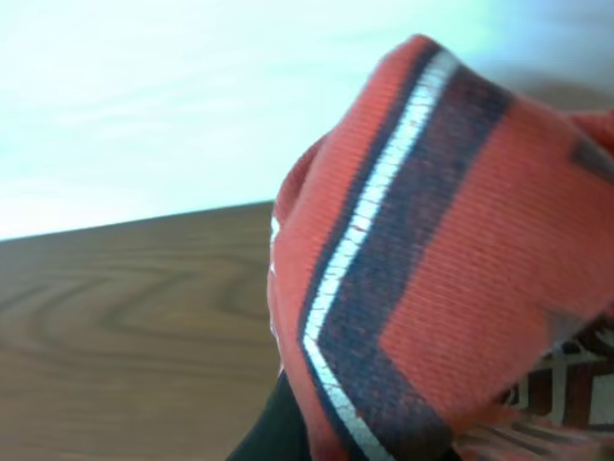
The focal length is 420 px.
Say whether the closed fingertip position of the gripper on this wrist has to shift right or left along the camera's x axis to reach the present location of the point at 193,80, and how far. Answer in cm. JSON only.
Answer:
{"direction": "left", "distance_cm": 7.8}

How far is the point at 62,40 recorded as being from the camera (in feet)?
0.808

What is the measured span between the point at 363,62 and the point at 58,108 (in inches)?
8.50

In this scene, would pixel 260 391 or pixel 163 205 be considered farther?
pixel 163 205

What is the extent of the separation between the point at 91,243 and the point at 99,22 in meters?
0.314

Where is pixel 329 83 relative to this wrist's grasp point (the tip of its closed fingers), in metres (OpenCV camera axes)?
(0.006, -0.124, 0.159)

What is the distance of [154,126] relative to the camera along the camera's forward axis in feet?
1.013

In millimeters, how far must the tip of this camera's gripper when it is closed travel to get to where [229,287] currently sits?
299

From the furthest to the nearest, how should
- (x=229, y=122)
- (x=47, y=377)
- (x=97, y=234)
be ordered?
(x=97, y=234), (x=47, y=377), (x=229, y=122)

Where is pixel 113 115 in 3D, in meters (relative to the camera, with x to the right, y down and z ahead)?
(-0.135, -0.081, 0.303)

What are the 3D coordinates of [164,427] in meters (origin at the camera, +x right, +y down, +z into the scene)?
(-0.117, 0.163, 0.354)

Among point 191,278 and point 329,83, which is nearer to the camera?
point 329,83

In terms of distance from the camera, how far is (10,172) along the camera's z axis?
0.390 metres

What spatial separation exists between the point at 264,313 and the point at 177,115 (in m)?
0.170

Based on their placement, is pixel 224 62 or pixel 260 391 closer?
pixel 224 62

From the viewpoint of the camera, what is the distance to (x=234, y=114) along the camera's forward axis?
0.948 ft

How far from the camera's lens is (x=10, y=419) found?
16.98 inches

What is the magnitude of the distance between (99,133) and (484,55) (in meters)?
0.275

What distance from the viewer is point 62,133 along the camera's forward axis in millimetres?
329

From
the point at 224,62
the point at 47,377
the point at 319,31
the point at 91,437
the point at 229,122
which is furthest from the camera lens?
the point at 47,377

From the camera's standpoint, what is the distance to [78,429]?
391 millimetres

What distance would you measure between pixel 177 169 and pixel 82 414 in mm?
242

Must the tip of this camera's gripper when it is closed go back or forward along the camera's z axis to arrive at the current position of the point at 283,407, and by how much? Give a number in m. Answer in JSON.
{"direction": "back", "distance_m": 0.029}

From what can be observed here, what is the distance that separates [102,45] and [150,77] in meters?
0.029

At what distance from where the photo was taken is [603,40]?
204 mm

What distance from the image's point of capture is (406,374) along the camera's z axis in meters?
0.060

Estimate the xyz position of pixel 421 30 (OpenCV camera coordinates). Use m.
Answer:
(0.060, -0.105, 0.212)
